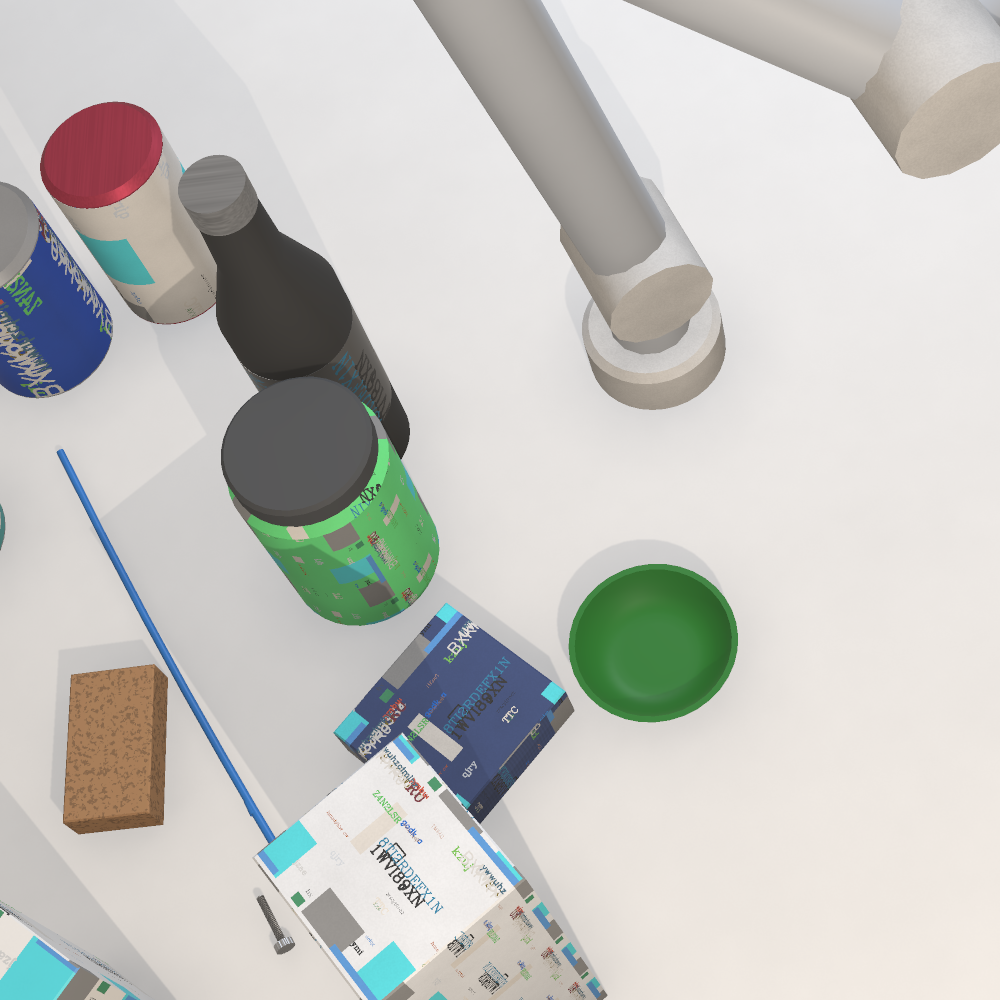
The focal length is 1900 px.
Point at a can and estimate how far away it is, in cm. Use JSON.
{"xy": [131, 210], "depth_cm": 96.7}
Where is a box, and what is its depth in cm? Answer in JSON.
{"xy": [116, 750], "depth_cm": 93.1}
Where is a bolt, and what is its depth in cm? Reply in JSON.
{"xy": [276, 929], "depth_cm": 89.0}
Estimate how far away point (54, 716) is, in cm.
97.0
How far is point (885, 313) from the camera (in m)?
0.977
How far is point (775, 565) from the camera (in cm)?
92.8
